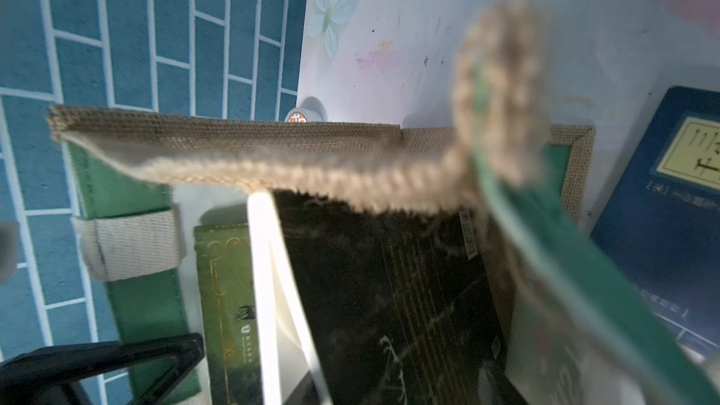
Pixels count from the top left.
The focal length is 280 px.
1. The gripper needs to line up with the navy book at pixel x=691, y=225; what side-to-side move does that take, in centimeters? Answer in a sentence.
Lining my fingers up with the navy book at pixel x=691, y=225 takes a sideways move of 17.0 centimeters right.
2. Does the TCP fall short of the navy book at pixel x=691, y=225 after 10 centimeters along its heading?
No.
